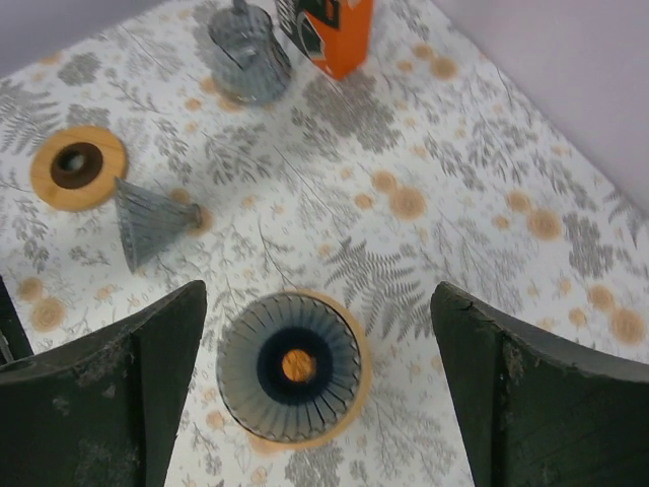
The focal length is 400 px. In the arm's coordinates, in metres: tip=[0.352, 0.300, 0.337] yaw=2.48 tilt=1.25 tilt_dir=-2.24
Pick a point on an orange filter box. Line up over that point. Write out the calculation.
Orange filter box: pixel (328, 29)
Where the gripper would land: (312, 348)
Offset right in the image ≈ 0.018 m
Offset up in the image ≈ 0.384 m
Image right, in the arm's axes = (cos(yaw), sin(yaw)) = (cos(2.48), sin(2.48)) = (-0.789, 0.614)
Image up, in the arm's axes = (-sin(yaw), cos(yaw)) = (-0.614, -0.789)
Move = offset right × image right + offset up × image up = 0.018 × (-0.789, 0.614) + 0.384 × (-0.614, -0.789) = (-0.250, -0.292) m
Target = tip + move = (0.352, 0.300) + (-0.250, -0.292) = (0.102, 0.008) m
Distance to move = √((-0.250)² + (-0.292)²) = 0.384 m
Lined up before moving (within 0.02 m)? 0.384 ≥ 0.02, so no
